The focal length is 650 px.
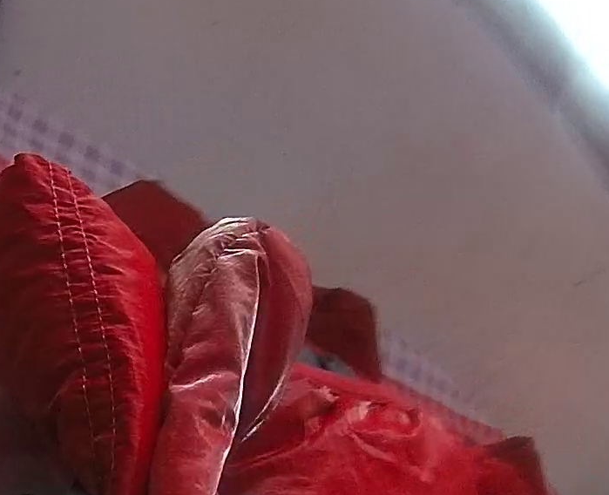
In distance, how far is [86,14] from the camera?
0.503 meters

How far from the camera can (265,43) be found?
1.805 ft

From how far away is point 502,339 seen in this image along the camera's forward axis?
755 mm

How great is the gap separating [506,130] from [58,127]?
0.430 metres

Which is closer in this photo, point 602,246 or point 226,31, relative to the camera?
point 226,31

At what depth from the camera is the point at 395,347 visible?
2.350 feet

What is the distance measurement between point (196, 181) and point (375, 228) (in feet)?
0.607

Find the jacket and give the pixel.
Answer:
[90, 310]

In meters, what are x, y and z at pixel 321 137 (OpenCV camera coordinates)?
(0.017, -0.102, 0.601)

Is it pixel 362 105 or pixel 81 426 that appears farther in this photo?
pixel 362 105

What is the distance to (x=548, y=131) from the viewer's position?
643mm

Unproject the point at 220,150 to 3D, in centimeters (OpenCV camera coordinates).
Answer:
(-7.4, -8.9, 58.6)

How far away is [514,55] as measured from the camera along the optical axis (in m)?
0.600

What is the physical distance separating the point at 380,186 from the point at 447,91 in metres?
0.116

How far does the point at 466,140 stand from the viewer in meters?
0.632

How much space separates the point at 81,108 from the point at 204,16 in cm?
13.4

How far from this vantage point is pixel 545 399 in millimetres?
823

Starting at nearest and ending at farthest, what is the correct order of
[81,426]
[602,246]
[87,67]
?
[81,426] → [87,67] → [602,246]
